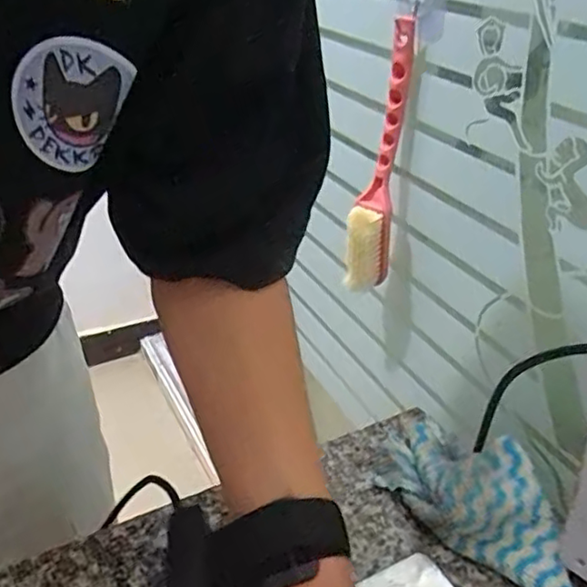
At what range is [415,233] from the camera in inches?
20.21

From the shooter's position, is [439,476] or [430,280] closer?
[439,476]

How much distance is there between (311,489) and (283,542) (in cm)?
2.7

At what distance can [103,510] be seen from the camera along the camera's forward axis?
594 mm

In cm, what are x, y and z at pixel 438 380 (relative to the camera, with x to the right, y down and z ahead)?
(12.5, 7.5, 53.1)

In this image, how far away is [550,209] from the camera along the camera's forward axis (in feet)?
1.238

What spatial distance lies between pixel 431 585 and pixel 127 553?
181mm

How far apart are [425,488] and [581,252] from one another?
176mm

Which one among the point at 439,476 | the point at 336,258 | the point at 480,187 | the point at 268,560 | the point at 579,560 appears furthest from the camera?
the point at 336,258

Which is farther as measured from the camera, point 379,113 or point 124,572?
point 379,113

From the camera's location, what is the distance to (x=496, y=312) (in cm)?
44.2

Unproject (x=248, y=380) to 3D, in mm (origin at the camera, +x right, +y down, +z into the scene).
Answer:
(-22, 43, 308)

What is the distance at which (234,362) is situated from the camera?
0.312 metres

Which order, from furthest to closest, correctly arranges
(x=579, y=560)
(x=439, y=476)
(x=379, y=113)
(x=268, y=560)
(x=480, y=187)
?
(x=379, y=113) → (x=480, y=187) → (x=439, y=476) → (x=579, y=560) → (x=268, y=560)

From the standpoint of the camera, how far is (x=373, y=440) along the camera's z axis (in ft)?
1.499

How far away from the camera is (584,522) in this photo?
332 mm

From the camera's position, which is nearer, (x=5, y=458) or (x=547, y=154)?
(x=547, y=154)

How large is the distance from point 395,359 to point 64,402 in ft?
0.978

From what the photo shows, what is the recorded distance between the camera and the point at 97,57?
24.1cm

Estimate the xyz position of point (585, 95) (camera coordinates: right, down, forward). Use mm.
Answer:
(159, -107, 337)

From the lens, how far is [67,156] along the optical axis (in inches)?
10.32

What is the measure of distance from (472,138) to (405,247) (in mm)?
127

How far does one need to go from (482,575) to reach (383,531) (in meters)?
0.063
